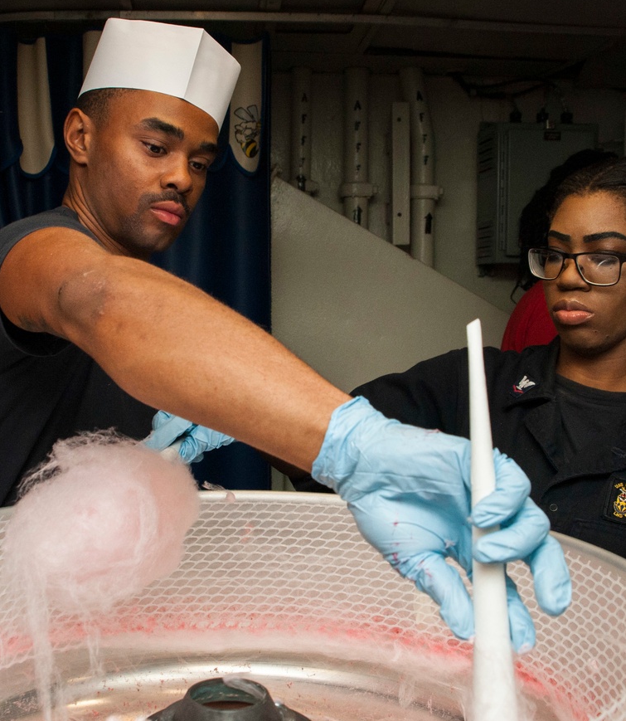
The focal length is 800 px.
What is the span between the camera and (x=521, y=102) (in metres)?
3.43

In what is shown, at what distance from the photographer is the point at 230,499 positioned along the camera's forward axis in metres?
1.04

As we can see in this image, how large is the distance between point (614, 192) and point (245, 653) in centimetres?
100

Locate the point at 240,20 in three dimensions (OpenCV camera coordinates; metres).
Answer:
(-0.24, -1.14, 2.71)

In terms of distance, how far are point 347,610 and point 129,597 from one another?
0.93 ft

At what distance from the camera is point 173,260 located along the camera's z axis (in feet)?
9.11

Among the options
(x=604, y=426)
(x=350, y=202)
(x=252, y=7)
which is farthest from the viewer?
(x=350, y=202)

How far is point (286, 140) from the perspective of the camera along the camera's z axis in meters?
3.35

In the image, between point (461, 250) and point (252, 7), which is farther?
point (461, 250)

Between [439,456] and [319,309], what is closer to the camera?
[439,456]

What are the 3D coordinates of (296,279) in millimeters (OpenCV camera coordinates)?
(-61, -302, 2994)

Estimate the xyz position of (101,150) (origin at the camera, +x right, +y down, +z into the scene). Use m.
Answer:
(-0.34, -0.34, 1.31)

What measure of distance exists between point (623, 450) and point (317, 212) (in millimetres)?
1891

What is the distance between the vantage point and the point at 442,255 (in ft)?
11.4

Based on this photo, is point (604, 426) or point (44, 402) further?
point (604, 426)

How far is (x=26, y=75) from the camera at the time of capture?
2.74m

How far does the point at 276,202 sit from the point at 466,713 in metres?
2.43

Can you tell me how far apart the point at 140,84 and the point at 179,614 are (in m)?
0.87

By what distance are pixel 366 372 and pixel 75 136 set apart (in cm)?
175

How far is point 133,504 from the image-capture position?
85 centimetres

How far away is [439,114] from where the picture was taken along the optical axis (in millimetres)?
3415

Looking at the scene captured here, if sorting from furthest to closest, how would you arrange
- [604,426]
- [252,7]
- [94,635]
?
[252,7] → [604,426] → [94,635]

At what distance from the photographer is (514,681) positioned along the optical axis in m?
0.61
